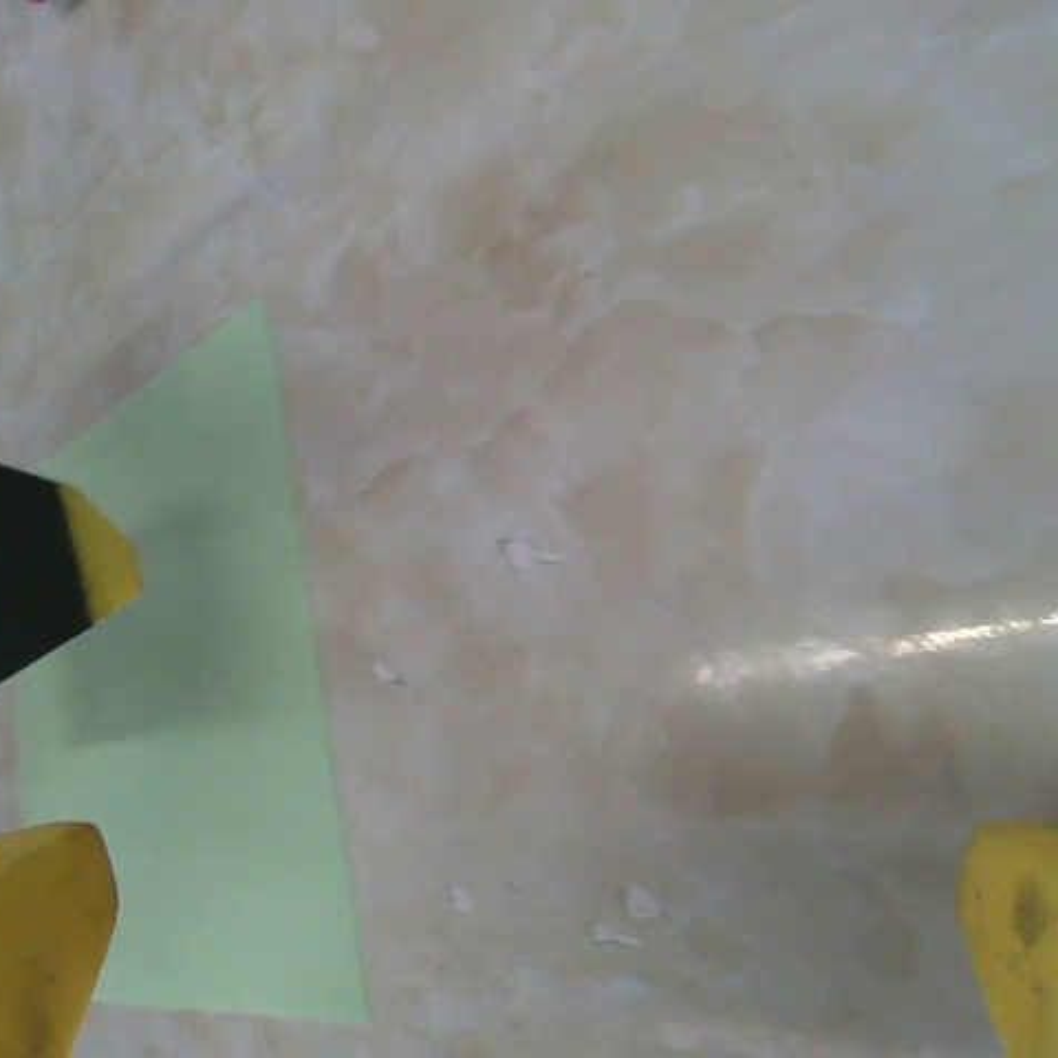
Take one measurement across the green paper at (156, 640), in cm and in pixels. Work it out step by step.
True span: about 19.6 cm
Edges: (122, 405), (211, 1009)
Span in the image = sqrt((211 - 122)^2 + (1009 - 405)^2) = 611 px
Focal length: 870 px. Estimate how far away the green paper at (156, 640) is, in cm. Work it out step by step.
Distance from the camera = focal length * true span / span in the image = 870 * 19.6 / 611 = 27.9 cm
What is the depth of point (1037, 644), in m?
0.125
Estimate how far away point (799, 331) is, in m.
0.149
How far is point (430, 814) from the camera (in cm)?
19.9
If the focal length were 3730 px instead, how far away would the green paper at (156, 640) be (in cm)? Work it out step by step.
Distance from the camera = focal length * true span / span in the image = 3730 * 19.6 / 611 = 119.7 cm
